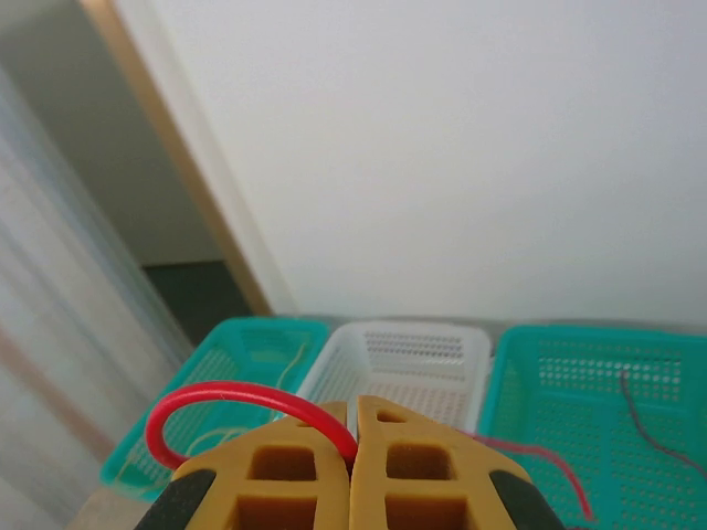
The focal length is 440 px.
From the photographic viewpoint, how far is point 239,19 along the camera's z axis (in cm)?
59.3

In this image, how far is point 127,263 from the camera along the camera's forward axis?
90.1 cm

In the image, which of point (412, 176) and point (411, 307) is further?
point (411, 307)

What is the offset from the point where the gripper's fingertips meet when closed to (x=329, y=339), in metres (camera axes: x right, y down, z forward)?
(-0.036, 0.095, 0.634)

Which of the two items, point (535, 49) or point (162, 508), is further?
point (535, 49)

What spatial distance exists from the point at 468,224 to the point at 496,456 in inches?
24.23

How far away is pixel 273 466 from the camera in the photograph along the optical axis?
7.3 centimetres

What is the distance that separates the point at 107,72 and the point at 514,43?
234.5 cm

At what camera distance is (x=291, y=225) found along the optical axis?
0.79 metres

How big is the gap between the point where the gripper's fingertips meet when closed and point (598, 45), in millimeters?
537

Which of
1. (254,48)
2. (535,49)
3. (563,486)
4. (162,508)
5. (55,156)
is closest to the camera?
(162,508)

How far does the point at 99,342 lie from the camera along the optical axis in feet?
2.81

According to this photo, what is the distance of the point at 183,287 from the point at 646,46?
306.4 cm

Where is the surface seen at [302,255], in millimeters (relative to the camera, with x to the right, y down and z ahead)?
(-92, -13, 826)

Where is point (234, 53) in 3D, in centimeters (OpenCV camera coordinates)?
(-16.8, -30.3, 62.7)

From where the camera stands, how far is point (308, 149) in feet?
2.22

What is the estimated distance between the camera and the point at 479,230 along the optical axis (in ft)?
2.15

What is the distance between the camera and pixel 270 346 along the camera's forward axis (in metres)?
0.86

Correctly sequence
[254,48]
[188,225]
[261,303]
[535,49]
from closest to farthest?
[535,49] → [254,48] → [261,303] → [188,225]

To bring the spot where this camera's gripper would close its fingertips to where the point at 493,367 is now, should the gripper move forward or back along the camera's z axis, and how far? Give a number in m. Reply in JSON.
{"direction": "forward", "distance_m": 0.490}

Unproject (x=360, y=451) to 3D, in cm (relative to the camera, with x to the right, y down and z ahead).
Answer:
(0.2, 3.0, 6.9)

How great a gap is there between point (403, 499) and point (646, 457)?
2.038 feet

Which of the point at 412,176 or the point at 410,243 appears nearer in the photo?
the point at 412,176

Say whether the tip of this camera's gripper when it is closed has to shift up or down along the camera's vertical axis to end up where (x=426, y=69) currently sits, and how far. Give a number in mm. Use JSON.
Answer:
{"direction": "up", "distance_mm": 277}

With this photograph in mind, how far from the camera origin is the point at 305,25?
0.57m

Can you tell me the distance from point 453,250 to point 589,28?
0.34 meters

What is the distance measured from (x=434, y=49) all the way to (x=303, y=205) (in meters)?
0.33
